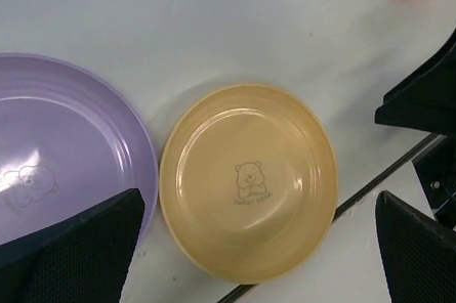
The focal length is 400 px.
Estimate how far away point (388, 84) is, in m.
0.536
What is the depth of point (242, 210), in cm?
41.3
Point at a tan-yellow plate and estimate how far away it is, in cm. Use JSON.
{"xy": [248, 183], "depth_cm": 41.9}
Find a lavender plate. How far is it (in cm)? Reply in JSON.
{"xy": [45, 142], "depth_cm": 33.1}
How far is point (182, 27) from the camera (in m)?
0.401
